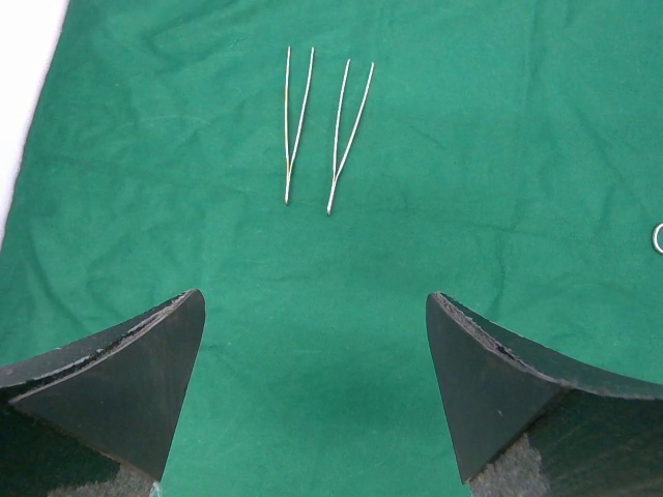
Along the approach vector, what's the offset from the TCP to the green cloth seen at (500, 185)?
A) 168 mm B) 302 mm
A)
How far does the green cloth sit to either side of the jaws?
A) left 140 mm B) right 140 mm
B)
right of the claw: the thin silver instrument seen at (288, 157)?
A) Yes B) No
B)
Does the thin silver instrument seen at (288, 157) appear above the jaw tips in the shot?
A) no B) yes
B)
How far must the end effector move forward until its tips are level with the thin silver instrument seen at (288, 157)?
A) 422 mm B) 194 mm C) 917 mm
B)
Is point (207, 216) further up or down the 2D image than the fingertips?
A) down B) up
B)
